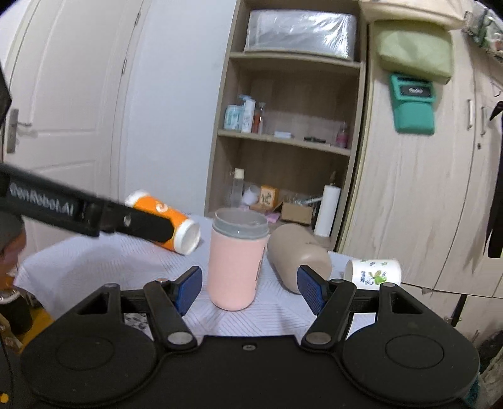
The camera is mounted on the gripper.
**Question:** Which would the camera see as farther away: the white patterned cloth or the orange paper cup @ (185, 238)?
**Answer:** the orange paper cup

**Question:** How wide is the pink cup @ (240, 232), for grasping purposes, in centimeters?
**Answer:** approx. 6 cm

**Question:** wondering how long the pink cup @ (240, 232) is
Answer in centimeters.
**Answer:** approx. 12 cm

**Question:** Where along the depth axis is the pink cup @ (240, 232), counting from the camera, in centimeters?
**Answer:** approx. 23 cm

